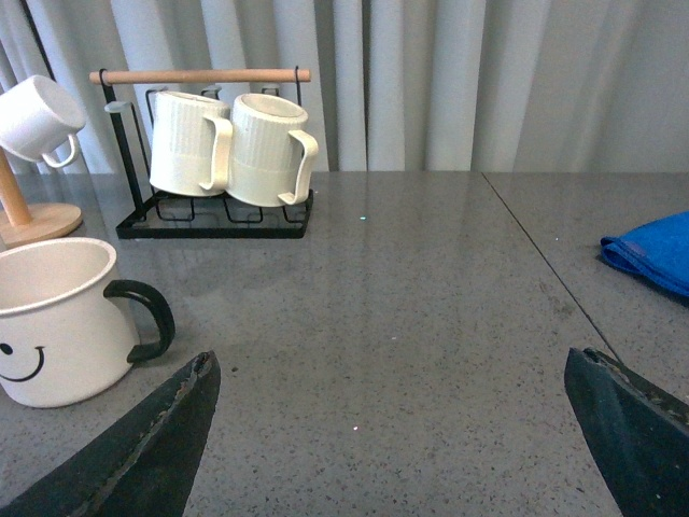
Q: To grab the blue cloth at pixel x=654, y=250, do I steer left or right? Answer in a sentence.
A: Measured against the claw, the blue cloth at pixel x=654, y=250 lies right.
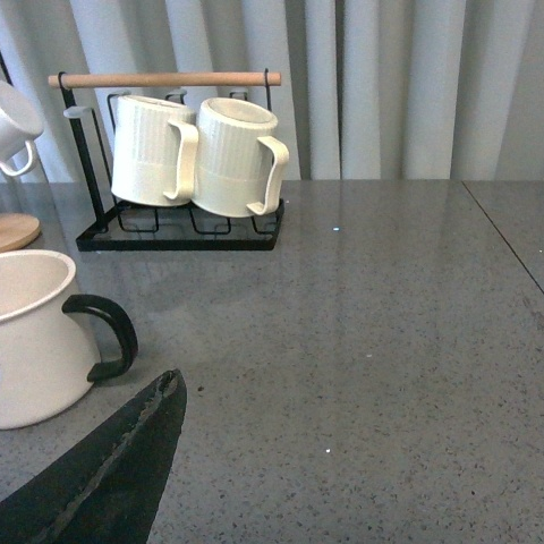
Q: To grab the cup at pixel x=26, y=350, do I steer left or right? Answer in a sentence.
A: Measured against the claw, the cup at pixel x=26, y=350 lies left.
